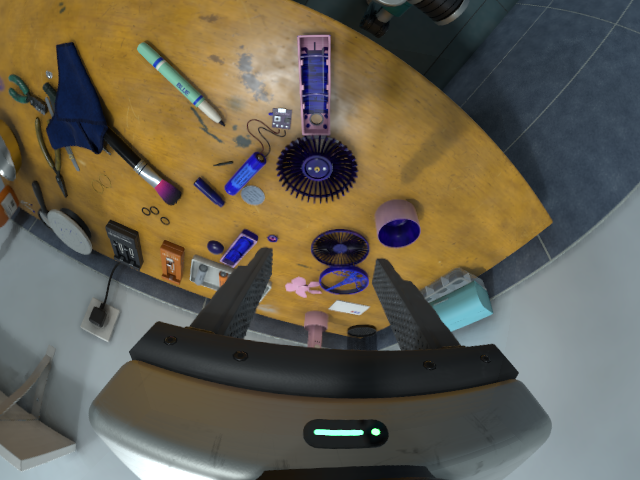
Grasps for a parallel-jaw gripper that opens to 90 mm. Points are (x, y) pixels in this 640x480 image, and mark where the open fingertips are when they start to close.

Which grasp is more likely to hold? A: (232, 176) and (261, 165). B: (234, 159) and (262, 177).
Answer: B

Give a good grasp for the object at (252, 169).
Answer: [[234, 159], [261, 179]]

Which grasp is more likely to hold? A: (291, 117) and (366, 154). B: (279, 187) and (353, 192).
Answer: A

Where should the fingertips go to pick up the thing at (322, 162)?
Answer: [[276, 147], [360, 153]]

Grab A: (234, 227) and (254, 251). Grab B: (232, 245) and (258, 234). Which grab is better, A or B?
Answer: A

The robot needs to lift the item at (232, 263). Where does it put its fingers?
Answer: [[224, 240], [251, 254]]

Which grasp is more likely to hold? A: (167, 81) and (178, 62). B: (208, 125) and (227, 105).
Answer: A

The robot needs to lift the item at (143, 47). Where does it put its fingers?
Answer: [[174, 93], [192, 70]]

